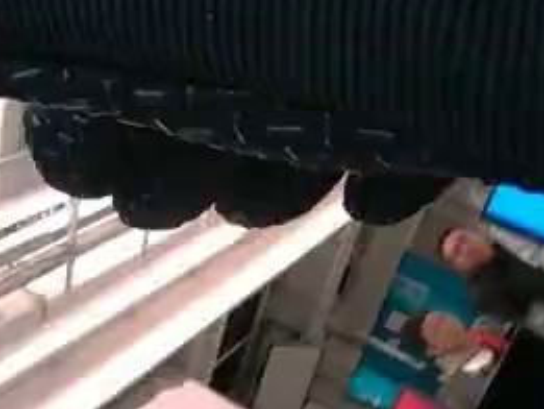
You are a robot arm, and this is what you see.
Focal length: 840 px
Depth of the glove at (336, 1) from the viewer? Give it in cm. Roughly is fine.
6 cm.
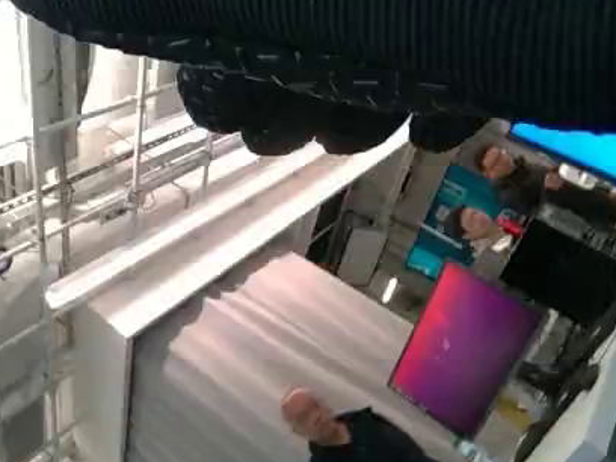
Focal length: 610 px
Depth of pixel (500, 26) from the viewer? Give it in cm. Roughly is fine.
6 cm.
